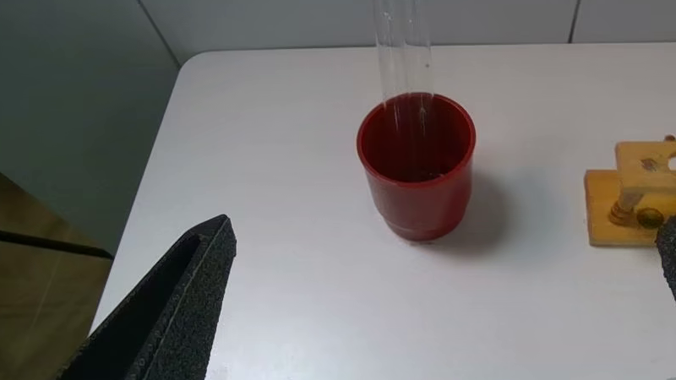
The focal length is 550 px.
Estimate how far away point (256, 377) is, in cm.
40.4
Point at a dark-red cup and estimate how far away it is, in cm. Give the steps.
Location: (417, 166)
Opposite edges: (416, 94), (416, 240)
Size in the image = 240 - 94 = 146 px
Real size ≈ 11.0 cm
Depth = focal length × real size / size in the image = 550 × 11.0 / 146 = 41.4 cm
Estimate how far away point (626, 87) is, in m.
0.494
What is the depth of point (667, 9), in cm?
47.9
